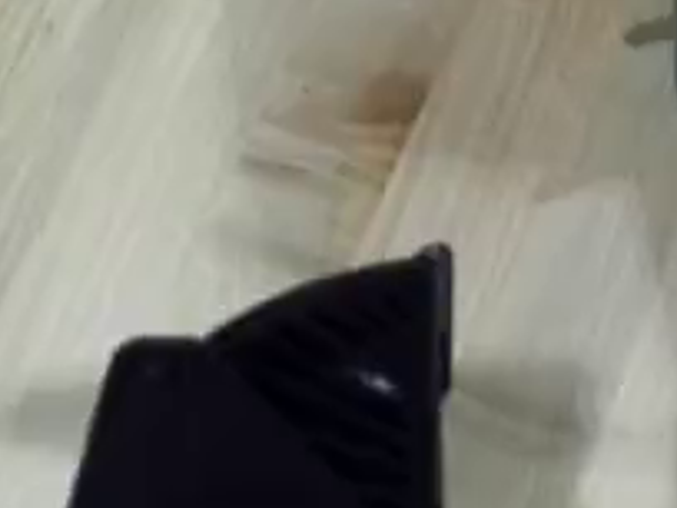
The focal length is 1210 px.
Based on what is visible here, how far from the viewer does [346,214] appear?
38.1cm

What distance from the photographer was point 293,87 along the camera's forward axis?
0.39m

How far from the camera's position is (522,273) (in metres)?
0.38

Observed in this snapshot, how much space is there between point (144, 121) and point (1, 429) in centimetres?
10.2

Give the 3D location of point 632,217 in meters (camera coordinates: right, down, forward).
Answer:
(0.094, -0.012, 0.380)

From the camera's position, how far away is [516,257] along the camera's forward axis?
14.88 inches

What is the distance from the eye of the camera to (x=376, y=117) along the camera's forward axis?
15.18 inches

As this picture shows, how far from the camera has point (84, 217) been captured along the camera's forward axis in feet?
1.25

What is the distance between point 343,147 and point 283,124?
0.02 meters

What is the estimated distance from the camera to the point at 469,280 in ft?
1.24

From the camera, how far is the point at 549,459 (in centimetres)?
36.8

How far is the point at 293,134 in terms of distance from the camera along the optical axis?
38.5cm

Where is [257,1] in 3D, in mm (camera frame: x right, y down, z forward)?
(-26, -81, 392)

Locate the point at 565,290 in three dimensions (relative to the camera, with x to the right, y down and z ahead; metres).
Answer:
(0.072, 0.012, 0.376)
